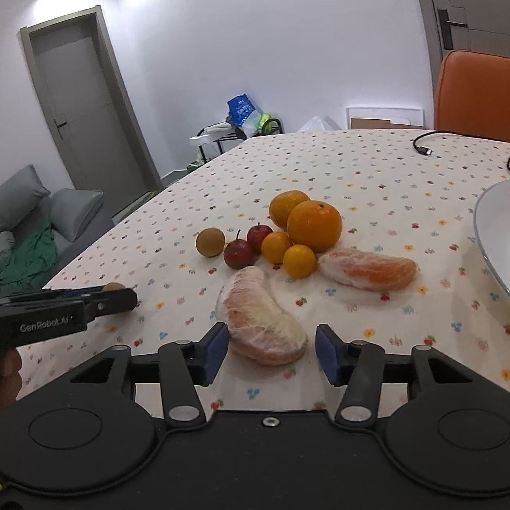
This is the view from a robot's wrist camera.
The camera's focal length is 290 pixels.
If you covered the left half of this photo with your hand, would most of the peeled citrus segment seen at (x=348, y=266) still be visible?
Yes
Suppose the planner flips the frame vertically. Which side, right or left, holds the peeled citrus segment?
Right
